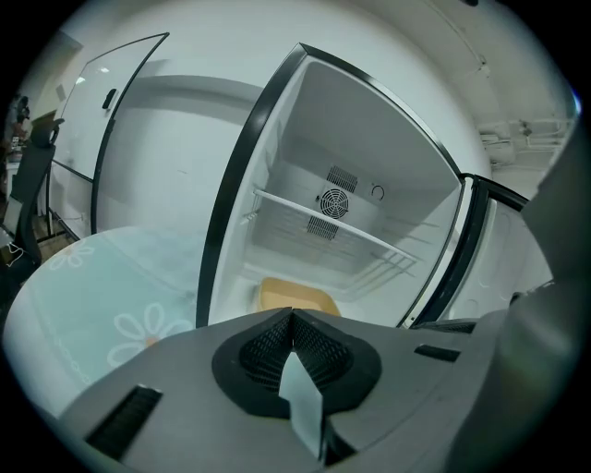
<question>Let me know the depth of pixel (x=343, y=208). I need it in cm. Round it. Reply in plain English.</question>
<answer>Pixel (x=343, y=208) has a depth from the camera of 38 cm.</answer>
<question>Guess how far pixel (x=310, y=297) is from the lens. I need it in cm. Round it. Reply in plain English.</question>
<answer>Pixel (x=310, y=297) appears at a camera distance of 32 cm.</answer>
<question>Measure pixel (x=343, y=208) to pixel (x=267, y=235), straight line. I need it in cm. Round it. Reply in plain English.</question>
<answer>The direct distance between pixel (x=343, y=208) and pixel (x=267, y=235) works out to 22 cm.</answer>
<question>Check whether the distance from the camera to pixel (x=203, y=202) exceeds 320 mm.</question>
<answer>Yes.</answer>
